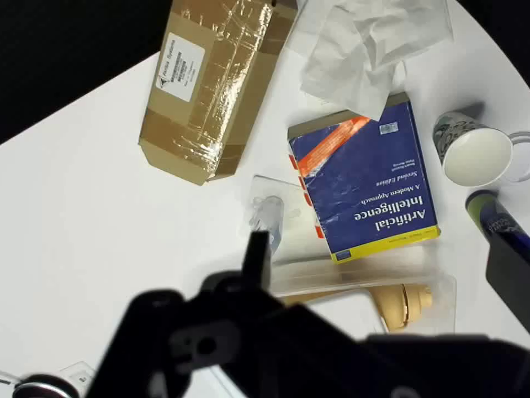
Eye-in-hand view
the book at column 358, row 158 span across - 7.3 inches
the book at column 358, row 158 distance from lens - 24.0 inches
